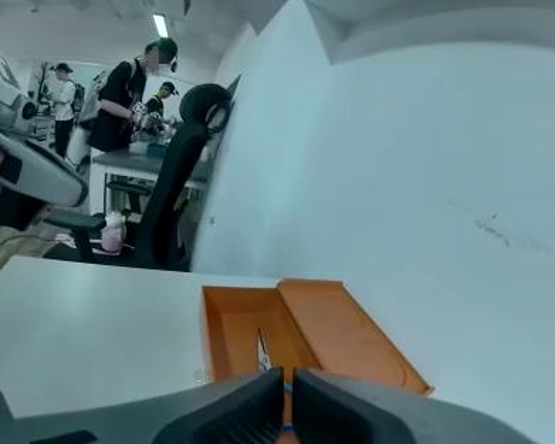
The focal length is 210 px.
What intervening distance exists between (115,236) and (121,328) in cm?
86.9

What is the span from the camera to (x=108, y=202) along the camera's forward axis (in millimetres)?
1250

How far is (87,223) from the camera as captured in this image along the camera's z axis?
2.187ft

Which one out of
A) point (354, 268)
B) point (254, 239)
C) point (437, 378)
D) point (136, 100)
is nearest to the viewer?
point (437, 378)

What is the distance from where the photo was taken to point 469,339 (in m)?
0.214

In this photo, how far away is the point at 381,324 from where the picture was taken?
34.5 cm

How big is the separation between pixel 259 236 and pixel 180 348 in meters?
0.596

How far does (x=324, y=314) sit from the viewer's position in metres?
0.330

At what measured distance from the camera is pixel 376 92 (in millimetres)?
477

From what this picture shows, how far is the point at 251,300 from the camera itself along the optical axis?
1.141ft

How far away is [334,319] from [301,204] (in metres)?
0.403

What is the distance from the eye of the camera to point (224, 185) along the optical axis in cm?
73.0

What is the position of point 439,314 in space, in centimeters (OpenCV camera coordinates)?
(25.5, 13.6, 26.5)

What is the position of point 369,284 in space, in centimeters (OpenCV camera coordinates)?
(18.5, 12.1, 39.3)

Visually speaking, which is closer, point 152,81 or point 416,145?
point 416,145

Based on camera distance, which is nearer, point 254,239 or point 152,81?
point 254,239

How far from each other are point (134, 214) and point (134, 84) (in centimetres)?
116.4

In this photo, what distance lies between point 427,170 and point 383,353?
0.326 metres

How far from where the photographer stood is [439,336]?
0.827 ft

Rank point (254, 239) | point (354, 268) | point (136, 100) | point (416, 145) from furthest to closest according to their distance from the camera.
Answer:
point (136, 100)
point (254, 239)
point (354, 268)
point (416, 145)

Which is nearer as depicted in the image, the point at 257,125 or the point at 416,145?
the point at 416,145

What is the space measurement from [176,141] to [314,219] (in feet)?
1.872

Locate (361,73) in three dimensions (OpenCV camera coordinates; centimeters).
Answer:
(22.8, -42.8, 53.7)
